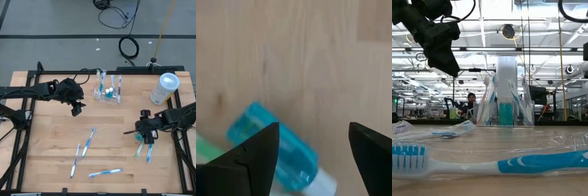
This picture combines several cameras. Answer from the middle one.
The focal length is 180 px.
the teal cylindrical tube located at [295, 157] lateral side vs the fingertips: left
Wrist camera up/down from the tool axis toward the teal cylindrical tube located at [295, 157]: down
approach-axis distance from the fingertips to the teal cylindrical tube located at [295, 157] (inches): 0.4
